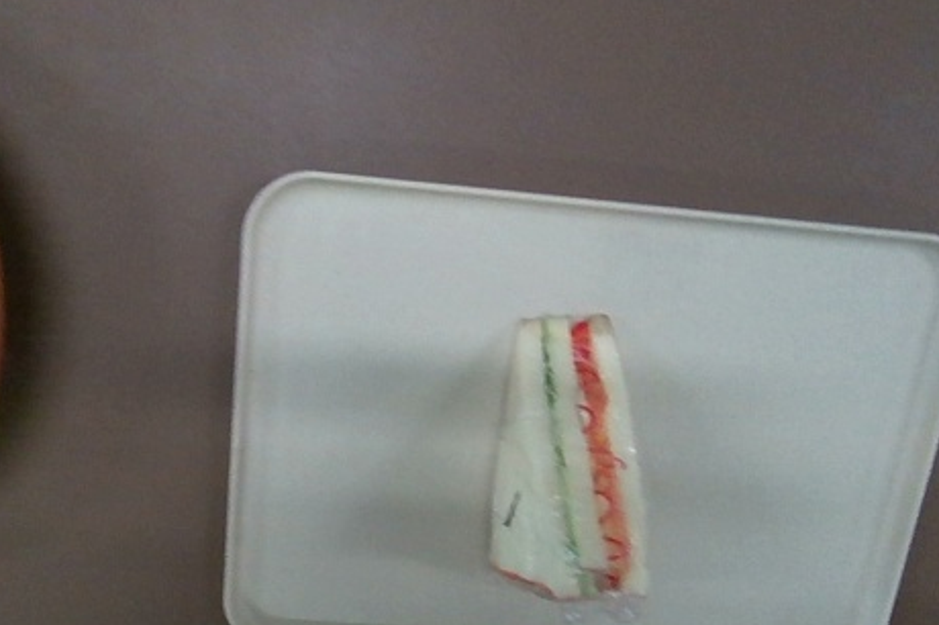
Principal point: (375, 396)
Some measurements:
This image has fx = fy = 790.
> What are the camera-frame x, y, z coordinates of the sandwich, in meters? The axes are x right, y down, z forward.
(0.094, 0.028, 0.377)
